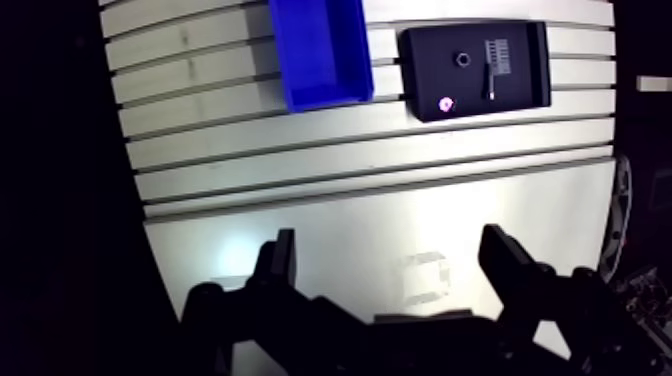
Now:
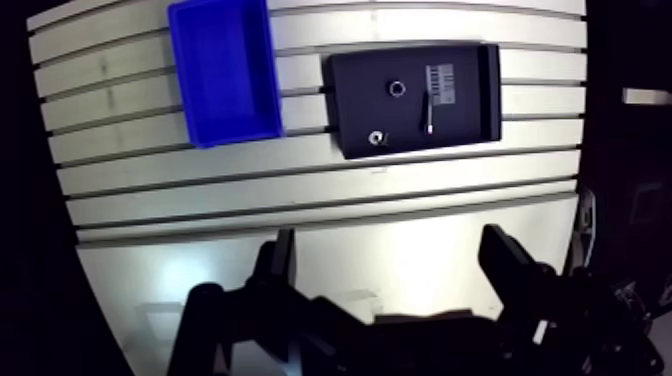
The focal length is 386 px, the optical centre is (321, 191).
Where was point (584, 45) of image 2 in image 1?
[612, 24]
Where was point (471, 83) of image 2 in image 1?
[523, 56]
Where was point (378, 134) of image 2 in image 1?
[448, 101]
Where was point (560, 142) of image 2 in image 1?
[597, 110]
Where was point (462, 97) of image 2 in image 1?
[516, 68]
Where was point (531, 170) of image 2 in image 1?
[575, 136]
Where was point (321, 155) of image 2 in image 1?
[397, 121]
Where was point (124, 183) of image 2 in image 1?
[201, 153]
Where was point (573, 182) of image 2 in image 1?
[610, 147]
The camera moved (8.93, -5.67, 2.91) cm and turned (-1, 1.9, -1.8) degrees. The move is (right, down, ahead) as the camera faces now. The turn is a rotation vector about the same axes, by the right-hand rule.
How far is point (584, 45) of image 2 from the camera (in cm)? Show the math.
Same point in image 1: (612, 24)
Lens distortion: too large to triangulate
Depth by eye ≈ 43.8 cm
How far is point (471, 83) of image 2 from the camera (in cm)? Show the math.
Same point in image 1: (523, 56)
Lens distortion: too large to triangulate
Depth by eye ≈ 45.0 cm
